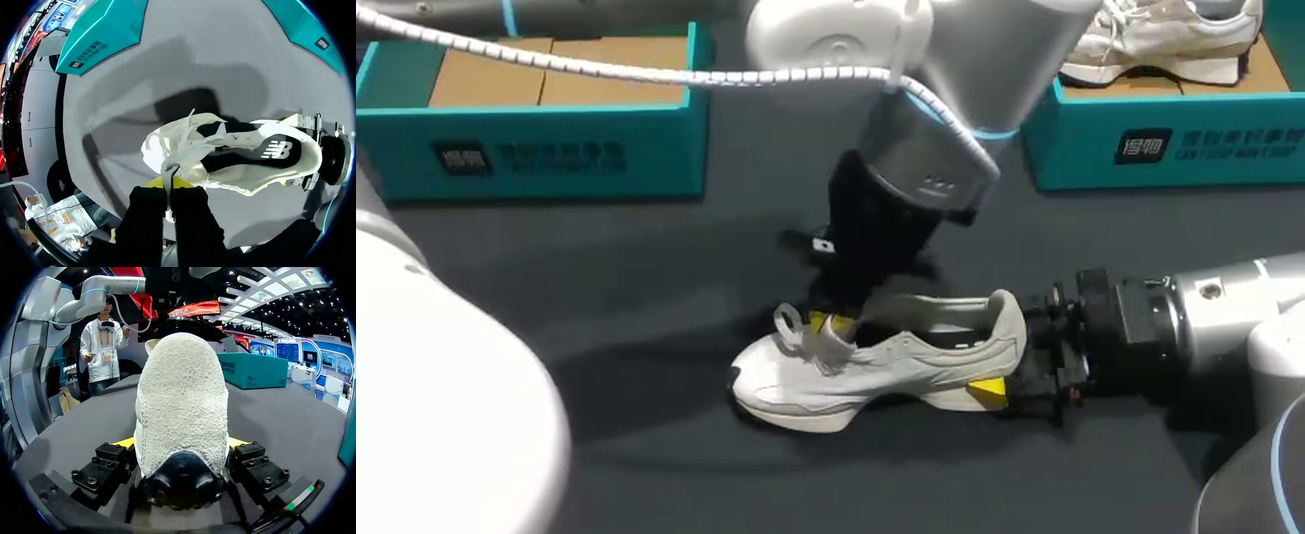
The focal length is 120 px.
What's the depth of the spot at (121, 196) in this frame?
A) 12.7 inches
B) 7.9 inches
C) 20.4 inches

A)

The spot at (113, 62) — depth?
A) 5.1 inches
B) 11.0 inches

B)

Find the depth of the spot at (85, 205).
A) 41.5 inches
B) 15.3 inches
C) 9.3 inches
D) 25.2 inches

D)

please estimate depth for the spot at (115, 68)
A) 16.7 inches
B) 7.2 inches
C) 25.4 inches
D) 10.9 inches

D)

